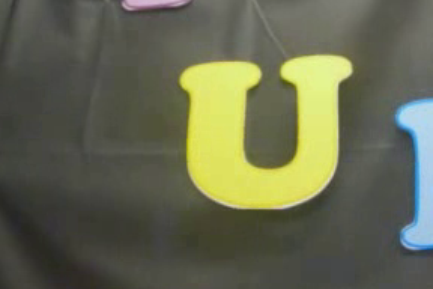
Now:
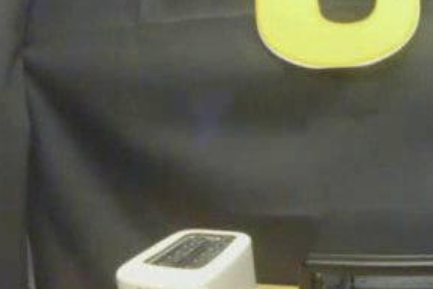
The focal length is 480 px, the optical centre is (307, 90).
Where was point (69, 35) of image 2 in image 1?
[21, 151]
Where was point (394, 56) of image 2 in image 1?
[313, 199]
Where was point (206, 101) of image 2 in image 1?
[139, 227]
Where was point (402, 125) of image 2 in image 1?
[317, 260]
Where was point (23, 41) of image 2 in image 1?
out of view
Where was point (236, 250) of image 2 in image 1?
out of view
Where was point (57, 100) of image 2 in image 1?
[8, 210]
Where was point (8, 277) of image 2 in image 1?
out of view
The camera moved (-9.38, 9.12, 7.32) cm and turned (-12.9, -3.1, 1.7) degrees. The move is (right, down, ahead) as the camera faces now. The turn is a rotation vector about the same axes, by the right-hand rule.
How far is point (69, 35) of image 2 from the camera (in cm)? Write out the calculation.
Match in image 1: (21, 151)
Lens distortion: too large to triangulate
Depth by eye: about 94.2 cm
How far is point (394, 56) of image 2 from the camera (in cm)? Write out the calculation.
Match in image 1: (313, 199)
Lens distortion: too large to triangulate
Depth by eye: about 85.2 cm
